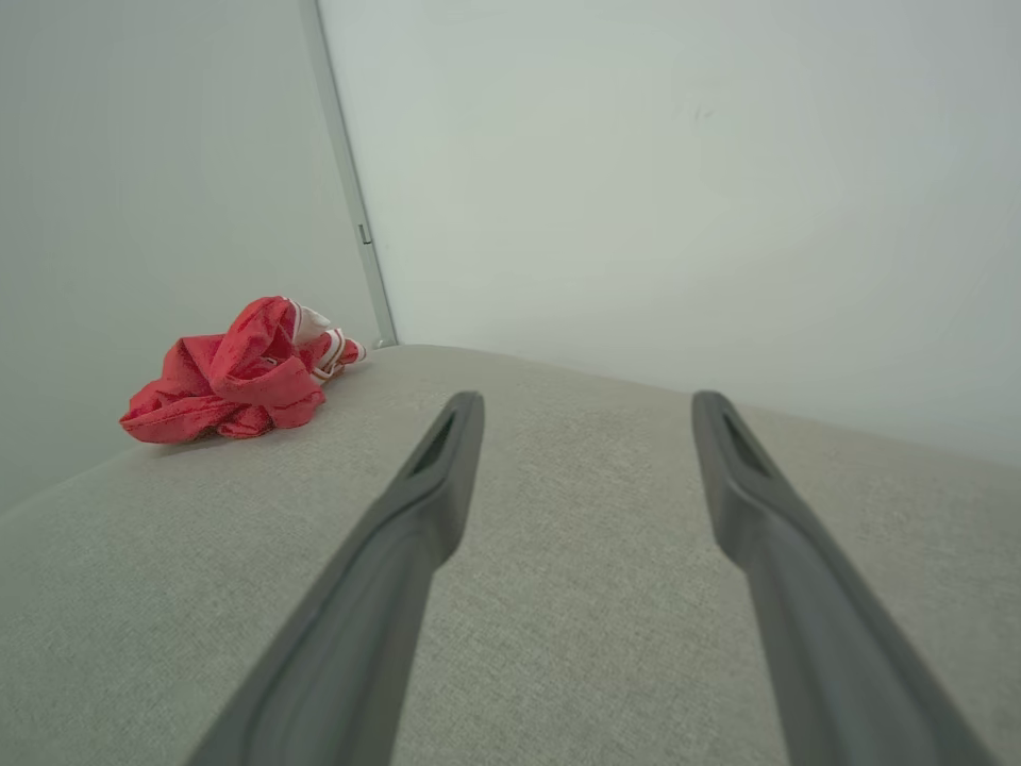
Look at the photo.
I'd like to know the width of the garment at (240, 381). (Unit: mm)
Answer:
92 mm.
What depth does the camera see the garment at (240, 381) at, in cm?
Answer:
40.1 cm.
